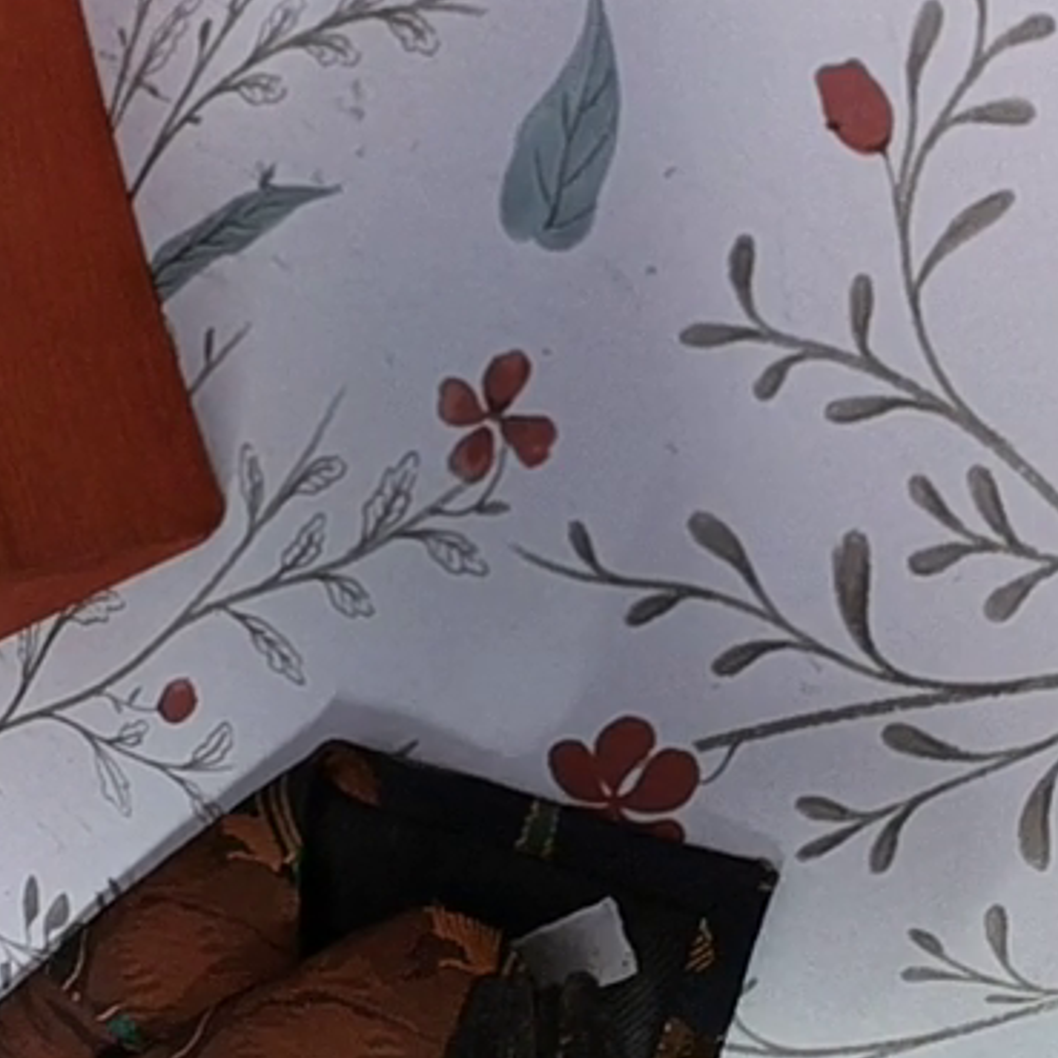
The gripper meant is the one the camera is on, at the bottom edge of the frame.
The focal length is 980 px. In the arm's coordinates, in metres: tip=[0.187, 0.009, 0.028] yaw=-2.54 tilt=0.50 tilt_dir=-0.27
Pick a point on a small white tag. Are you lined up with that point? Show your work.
Small white tag: at (580, 941)
Where the gripper would land: (581, 941)
Offset right in the picture ≈ 0.000 m
Offset up in the picture ≈ 0.000 m
Picture right, in the arm's axes = (cos(yaw), sin(yaw)) = (cos(-2.54), sin(-2.54)) = (-0.824, -0.566)
Picture up, in the arm's axes = (-sin(yaw), cos(yaw)) = (0.566, -0.824)
Move = offset right * picture right + offset up * picture up = 0.000 * (-0.824, -0.566) + 0.000 * (0.566, -0.824) = (0.000, 0.000) m
Goal = tip + move = (0.187, 0.009) + (0.000, 0.000) = (0.187, 0.009) m
Length of the move = sqrt(0.000^2 + 0.000^2) = 0.000 m
Lined up (within 0.02 m)? 0.000 < 0.02, so yes
